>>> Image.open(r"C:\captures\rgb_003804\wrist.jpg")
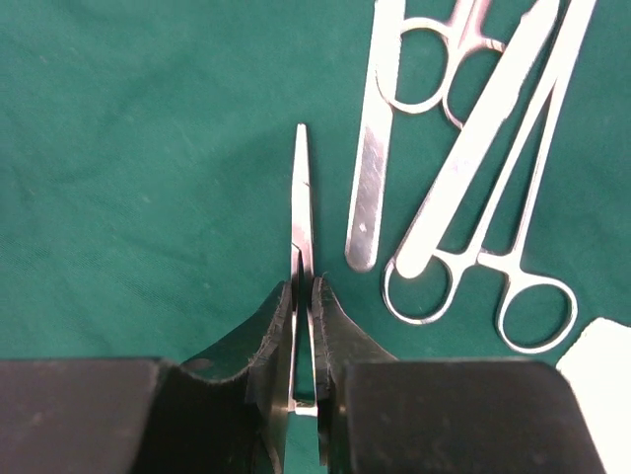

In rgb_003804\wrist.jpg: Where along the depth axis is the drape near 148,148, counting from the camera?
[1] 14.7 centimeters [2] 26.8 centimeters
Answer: 1
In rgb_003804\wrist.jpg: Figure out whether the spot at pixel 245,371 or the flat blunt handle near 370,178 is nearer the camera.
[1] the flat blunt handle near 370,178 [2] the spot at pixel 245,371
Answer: 2
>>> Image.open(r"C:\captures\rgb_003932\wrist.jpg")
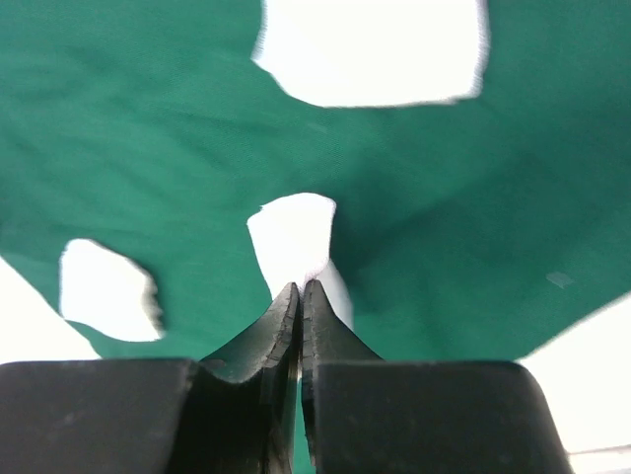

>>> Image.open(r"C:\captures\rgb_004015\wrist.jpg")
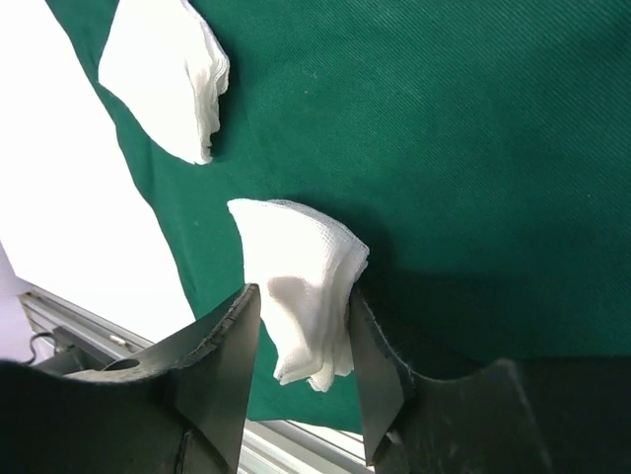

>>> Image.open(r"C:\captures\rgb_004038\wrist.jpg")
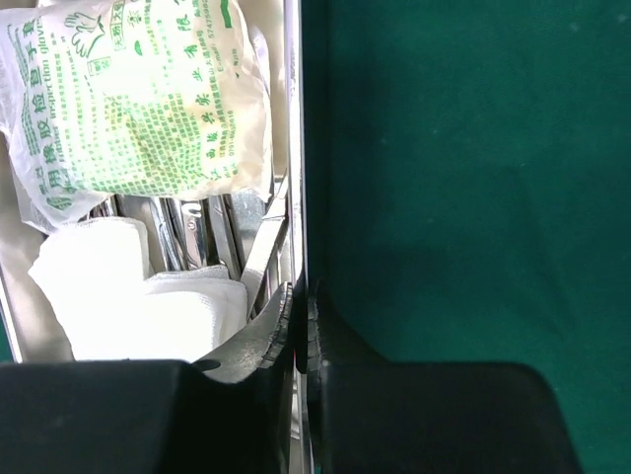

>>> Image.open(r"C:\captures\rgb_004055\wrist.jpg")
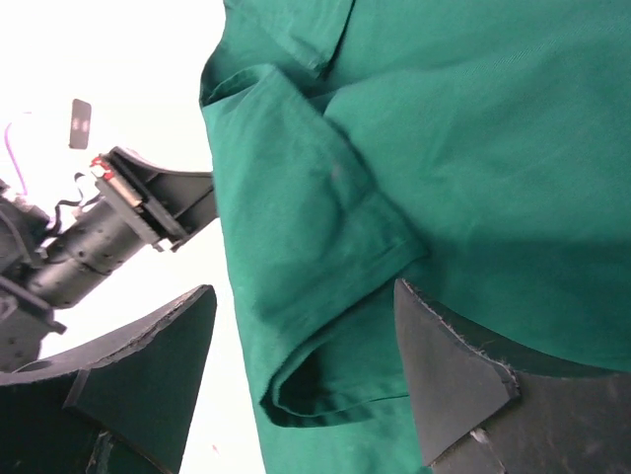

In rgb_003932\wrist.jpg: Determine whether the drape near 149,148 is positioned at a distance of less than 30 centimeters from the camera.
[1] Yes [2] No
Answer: 1
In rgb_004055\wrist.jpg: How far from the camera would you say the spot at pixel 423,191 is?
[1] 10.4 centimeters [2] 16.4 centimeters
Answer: 2
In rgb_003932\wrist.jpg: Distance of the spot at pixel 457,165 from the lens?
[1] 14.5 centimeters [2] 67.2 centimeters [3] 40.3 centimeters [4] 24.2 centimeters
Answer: 1
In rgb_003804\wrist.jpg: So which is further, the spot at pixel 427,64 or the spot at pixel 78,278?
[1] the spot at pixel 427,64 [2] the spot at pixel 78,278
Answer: 2
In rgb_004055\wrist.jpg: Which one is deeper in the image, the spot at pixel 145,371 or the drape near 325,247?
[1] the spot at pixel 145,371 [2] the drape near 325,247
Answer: 2
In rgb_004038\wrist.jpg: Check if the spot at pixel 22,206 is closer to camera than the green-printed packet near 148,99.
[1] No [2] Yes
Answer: 1
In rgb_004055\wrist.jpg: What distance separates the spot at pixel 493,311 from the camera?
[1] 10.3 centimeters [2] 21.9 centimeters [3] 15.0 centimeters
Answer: 3
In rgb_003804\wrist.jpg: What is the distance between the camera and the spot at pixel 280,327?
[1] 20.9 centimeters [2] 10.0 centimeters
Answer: 2
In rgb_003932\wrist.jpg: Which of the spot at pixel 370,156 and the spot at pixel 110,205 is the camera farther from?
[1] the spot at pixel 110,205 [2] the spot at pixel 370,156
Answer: 1
